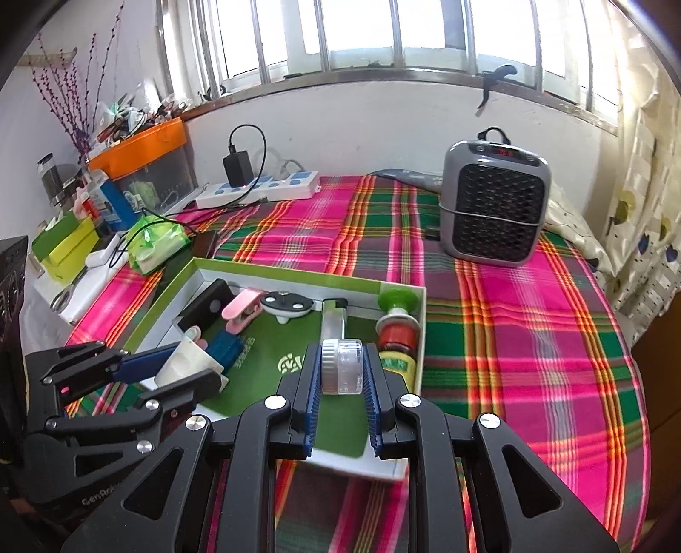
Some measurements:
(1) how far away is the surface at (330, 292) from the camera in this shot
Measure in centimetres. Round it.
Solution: 23 centimetres
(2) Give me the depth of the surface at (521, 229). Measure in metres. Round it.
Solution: 0.21 metres
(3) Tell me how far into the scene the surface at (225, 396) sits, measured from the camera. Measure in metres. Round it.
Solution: 0.18 metres
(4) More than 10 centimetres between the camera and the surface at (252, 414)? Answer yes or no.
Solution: No
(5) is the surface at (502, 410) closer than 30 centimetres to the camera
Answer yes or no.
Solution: Yes
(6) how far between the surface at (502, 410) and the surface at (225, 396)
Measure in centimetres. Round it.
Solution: 21 centimetres
